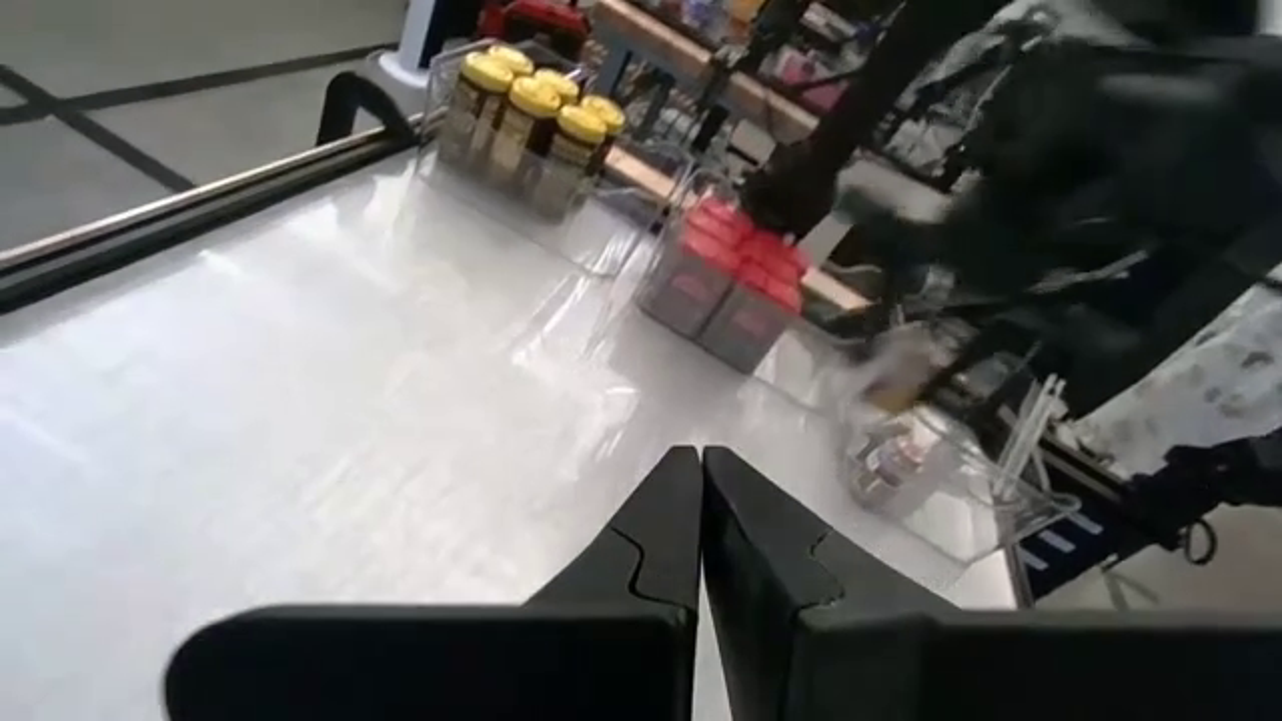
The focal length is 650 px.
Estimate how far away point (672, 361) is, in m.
0.60
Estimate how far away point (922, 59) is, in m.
0.58
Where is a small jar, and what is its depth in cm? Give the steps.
Position in the image: (483, 83)
Endpoints: (456, 165), (491, 58)
Span in pixels = √((491 − 456)² + (165 − 58)²) = 113 px
Real span ≈ 10.7 cm
Distance from the camera = focal length × real span / span in pixels = 650 × 10.7 / 113 = 61.5 cm
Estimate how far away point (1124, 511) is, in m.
0.77
